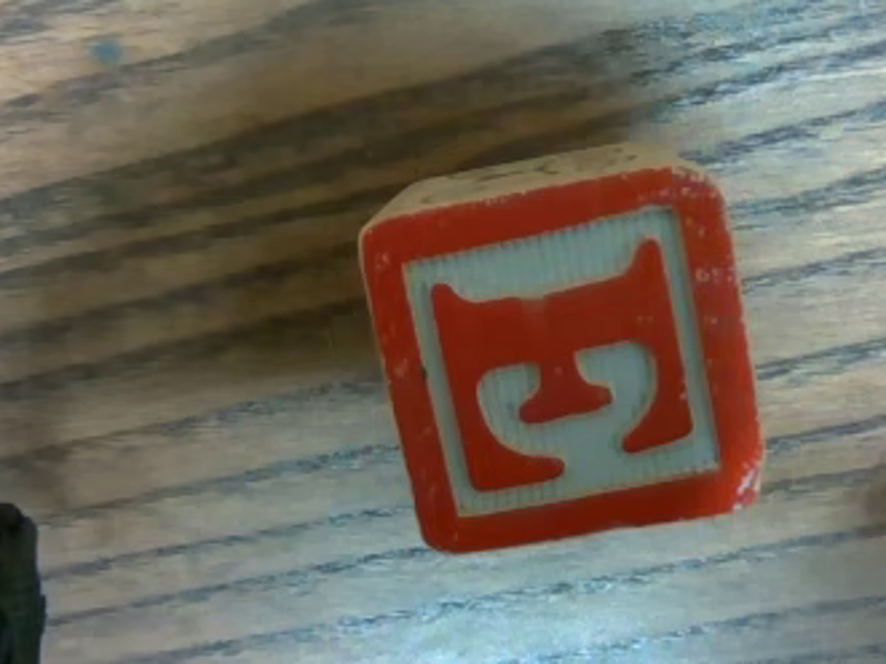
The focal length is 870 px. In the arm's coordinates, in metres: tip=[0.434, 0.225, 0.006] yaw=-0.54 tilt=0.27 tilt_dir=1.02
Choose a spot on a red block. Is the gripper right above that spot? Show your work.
Red block: pixel (563, 354)
Going straight down, the gripper lands at: (491, 507)
Gap right in the image ≈ 0.006 m
Gap up in the image ≈ 0.028 m
Image right, in the arm's axes = (cos(yaw), sin(yaw)) = (cos(-0.54), sin(-0.54)) = (0.858, -0.514)
Image up, in the arm's axes = (-sin(yaw), cos(yaw)) = (0.514, 0.858)
Move = gap right × image right + gap up × image up = 0.006 × (0.858, -0.514) + 0.028 × (0.514, 0.858) = (0.020, 0.021) m
Target = tip + move = (0.434, 0.225) + (0.020, 0.021) = (0.454, 0.246) m
Distance to move = √(0.020² + 0.021²) = 0.029 m
Lined up (within 0.02 m)? 0.029 ≥ 0.02, so no
